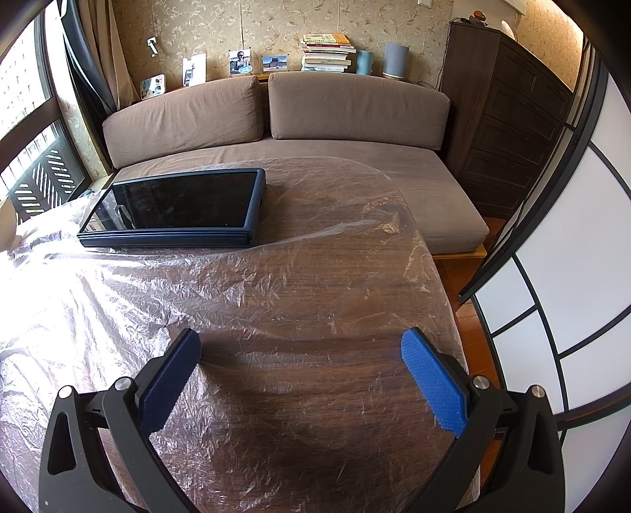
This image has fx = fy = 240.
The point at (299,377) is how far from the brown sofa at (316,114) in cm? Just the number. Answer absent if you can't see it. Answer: 117.7
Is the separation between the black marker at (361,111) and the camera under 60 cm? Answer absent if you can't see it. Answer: absent
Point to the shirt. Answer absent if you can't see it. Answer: absent
